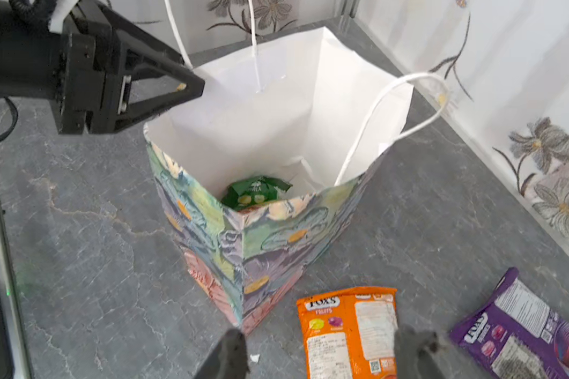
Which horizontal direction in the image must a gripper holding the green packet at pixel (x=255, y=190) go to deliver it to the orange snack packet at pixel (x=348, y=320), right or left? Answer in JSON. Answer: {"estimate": "right"}
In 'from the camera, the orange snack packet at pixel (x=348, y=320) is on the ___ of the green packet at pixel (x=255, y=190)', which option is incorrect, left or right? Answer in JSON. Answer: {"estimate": "left"}
